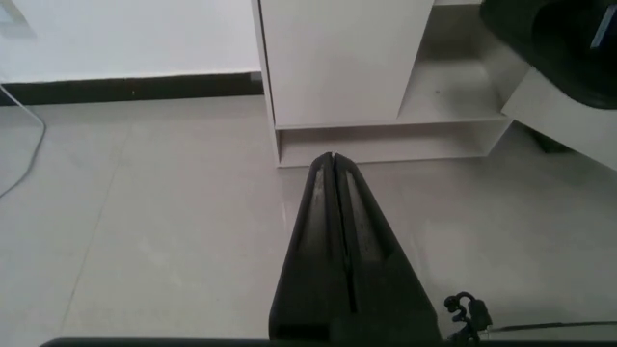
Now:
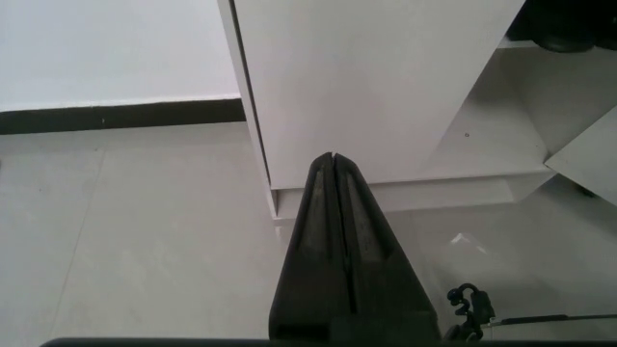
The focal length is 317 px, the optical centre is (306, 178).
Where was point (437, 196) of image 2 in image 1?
[416, 149]
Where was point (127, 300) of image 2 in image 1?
[152, 227]
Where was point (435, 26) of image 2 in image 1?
out of view
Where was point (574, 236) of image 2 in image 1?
[535, 183]
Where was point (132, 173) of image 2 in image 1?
[156, 133]
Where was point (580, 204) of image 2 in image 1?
[541, 159]
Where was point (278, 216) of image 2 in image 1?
[281, 163]
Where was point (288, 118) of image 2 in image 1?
[289, 54]
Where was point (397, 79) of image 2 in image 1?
[368, 19]
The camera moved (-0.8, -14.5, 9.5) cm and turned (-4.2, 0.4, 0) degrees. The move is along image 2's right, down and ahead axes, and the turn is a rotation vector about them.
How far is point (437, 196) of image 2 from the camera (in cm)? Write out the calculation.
Match in image 1: (416, 149)
Lens distortion: small
With the camera's turn undone = (416, 149) rotated by (4.2, -0.4, 0) degrees = (415, 125)
Shift in y = 125 − 196 = -71 px
Pixels from centre = 125 − 178 = -53 px
Depth = (focal length × move down − pixels from centre × move ahead) / shift = (317 × (-14.5) − (-53) × 9.5) / (-71) = (-4596.5 − (-503.5)) / (-71) = -4093 / (-71) = 57.6 cm
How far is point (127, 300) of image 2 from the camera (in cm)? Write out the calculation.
Match in image 1: (152, 227)
Lens distortion: small
With the camera's turn undone = (152, 227) rotated by (4.2, -0.4, 0) degrees = (151, 204)
Shift in y = 204 − 300 = -96 px
Pixels from centre = 204 − 178 = 26 px
Depth = (focal length × move down − pixels from centre × move ahead) / shift = (317 × (-14.5) − 26 × 9.5) / (-96) = (-4596.5 − 247) / (-96) = -4843.5 / (-96) = 50.5 cm
